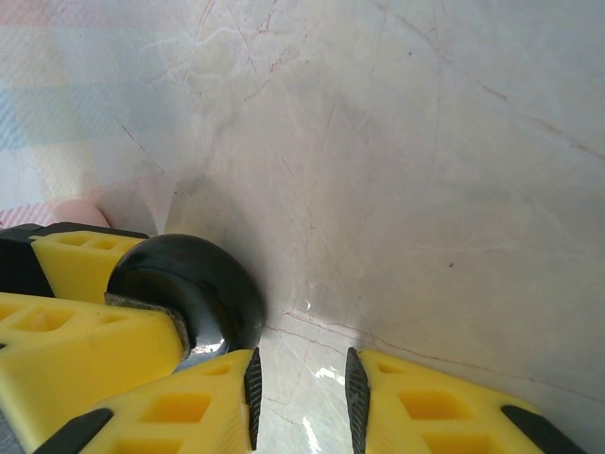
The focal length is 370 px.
Prompt: What's the depth to the surface at (454, 306)?
1: 6.9 centimetres
2: 3.5 centimetres
Response: 1

Prompt: What's the depth to the surface at (68, 152)?
1: 30.7 centimetres
2: 13.5 centimetres
3: 20.3 centimetres
4: 8.9 centimetres
Response: 3

Prompt: What's the depth to the surface at (201, 105)?
1: 4.7 centimetres
2: 10.3 centimetres
Response: 2

